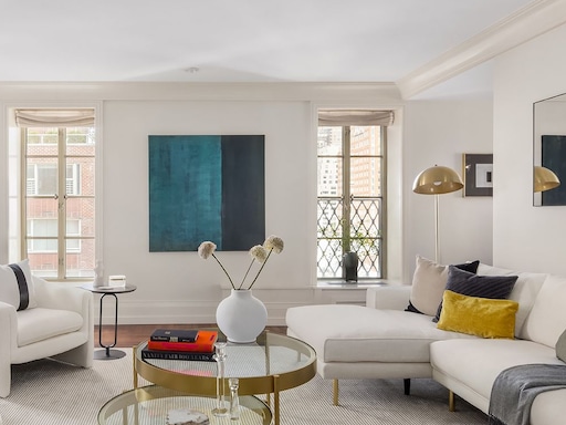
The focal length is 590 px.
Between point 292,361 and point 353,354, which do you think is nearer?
point 292,361

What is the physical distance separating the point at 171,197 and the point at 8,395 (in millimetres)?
2817

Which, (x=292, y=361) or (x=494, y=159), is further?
(x=494, y=159)

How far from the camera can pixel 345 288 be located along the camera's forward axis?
19.8ft

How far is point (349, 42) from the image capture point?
181 inches

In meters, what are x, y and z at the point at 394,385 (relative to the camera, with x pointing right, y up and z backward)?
(0.70, -1.13, -3.99)

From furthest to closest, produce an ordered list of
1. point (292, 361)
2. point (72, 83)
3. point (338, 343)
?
point (72, 83), point (338, 343), point (292, 361)

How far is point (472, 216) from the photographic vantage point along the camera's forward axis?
6.32 m

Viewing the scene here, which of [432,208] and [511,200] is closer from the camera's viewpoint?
[511,200]

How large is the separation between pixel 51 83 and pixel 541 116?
162 inches

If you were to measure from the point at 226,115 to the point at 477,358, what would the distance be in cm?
361

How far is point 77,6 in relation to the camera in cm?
351

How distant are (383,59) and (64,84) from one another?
9.59 feet

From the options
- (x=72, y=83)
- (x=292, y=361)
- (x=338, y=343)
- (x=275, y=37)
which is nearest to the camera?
(x=292, y=361)

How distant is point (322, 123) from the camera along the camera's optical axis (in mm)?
6219

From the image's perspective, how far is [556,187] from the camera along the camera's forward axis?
12.8 ft

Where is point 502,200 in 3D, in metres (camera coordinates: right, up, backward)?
(1.49, 0.07, -4.49)

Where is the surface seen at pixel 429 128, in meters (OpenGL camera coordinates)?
(1.40, 0.82, -6.28)

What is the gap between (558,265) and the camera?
394 centimetres

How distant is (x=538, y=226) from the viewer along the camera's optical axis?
410cm

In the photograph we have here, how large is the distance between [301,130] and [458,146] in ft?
5.18

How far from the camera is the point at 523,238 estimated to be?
426 cm

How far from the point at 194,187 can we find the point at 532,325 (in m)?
3.31
